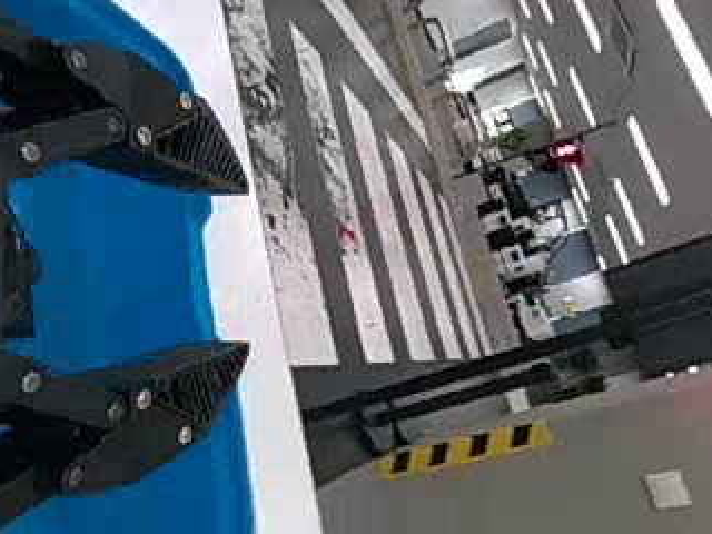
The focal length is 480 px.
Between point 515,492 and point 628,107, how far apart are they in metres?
5.517

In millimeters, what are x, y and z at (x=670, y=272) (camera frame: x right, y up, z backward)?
(901, -16, -1290)

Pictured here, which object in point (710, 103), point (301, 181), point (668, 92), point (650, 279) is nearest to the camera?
point (650, 279)

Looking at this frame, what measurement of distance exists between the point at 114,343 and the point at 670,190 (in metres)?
6.356

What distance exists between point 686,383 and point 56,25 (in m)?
2.207

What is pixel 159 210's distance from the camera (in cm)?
31.5

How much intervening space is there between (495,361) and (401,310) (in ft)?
6.095

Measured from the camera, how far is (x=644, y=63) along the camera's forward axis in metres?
4.794

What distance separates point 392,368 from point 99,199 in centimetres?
259.6

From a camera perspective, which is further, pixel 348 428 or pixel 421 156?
pixel 421 156

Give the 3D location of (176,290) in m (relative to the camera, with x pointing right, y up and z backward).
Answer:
(-0.104, -0.014, -0.295)

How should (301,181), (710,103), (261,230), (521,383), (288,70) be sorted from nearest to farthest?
(261,230), (521,383), (301,181), (288,70), (710,103)

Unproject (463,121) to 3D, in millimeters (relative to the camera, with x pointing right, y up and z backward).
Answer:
(1805, 2423, -7866)

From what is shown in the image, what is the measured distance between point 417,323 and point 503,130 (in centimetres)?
610.9

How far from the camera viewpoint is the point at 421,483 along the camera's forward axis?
2.131 m

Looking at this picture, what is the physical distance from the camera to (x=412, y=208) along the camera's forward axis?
4425mm

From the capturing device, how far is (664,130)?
4866 mm

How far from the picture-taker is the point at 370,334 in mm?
2646

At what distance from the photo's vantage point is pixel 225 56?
22.17 inches

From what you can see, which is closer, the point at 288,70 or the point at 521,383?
the point at 521,383

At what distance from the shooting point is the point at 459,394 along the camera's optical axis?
2.148m

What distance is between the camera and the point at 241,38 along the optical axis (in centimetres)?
238.2

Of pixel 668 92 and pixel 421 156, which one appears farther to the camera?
pixel 421 156
